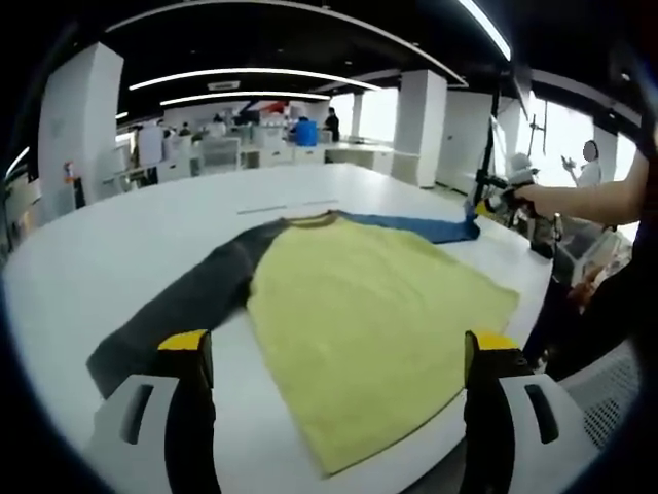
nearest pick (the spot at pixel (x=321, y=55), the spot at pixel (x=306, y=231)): the spot at pixel (x=306, y=231)
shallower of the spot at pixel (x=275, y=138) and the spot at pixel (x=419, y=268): the spot at pixel (x=419, y=268)
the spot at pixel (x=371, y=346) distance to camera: 0.21 metres
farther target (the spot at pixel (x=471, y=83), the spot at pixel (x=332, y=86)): the spot at pixel (x=332, y=86)
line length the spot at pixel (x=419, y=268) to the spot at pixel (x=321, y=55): 5.11 metres
